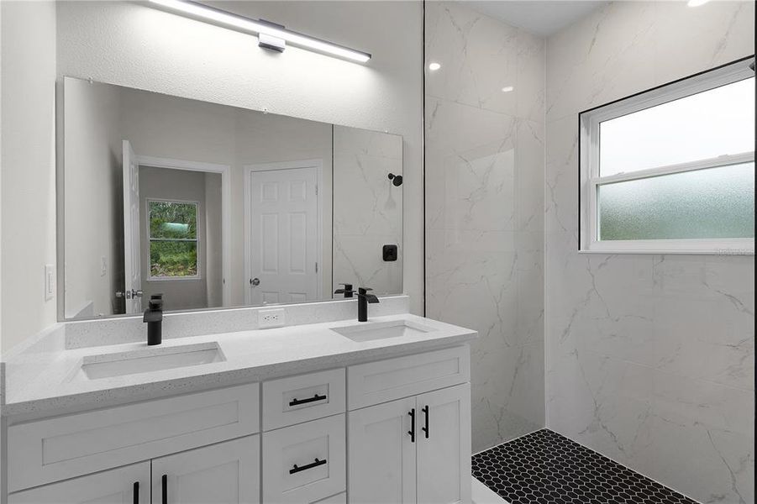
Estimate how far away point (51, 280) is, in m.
1.330
